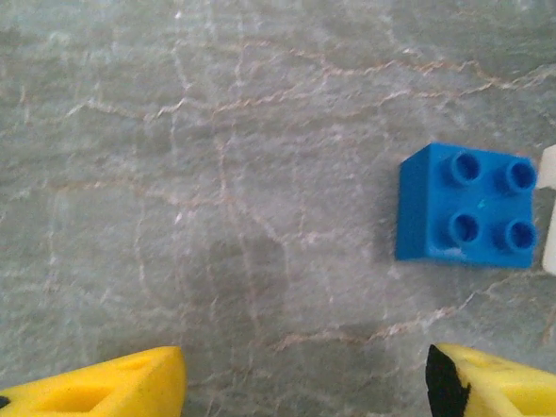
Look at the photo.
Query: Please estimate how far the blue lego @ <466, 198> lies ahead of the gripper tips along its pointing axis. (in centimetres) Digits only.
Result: 2.5
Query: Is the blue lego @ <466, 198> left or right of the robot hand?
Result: right
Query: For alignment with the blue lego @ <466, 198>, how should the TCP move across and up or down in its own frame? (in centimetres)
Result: right: 4.4, up: 3.5
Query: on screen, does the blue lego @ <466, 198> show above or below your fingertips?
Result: above
